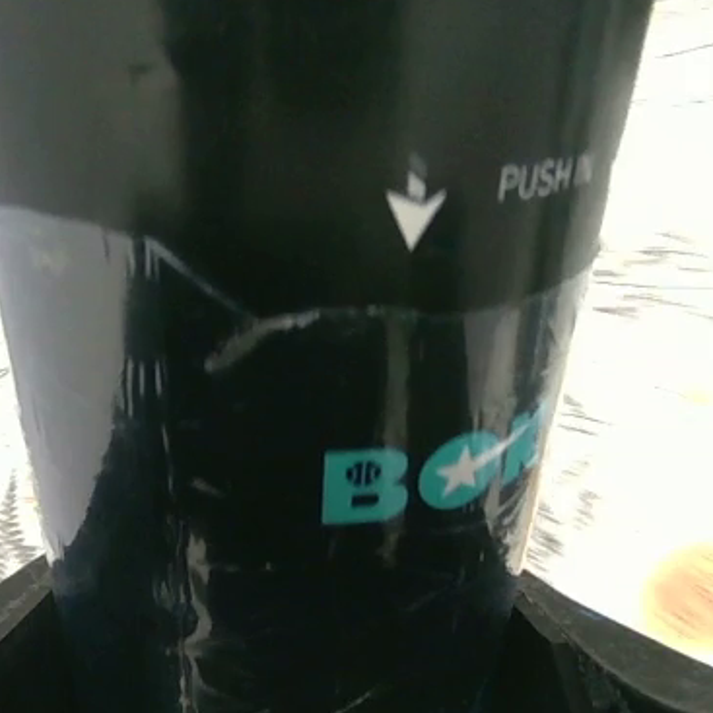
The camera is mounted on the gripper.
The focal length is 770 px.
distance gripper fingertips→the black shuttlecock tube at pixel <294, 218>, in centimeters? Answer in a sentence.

The black shuttlecock tube at pixel <294, 218> sits 10.0 cm from the gripper's fingertips.

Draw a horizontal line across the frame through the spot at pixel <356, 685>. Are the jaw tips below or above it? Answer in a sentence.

The jaw tips appear above the spot at pixel <356, 685> in the frame.

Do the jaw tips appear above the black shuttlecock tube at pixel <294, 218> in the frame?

No.

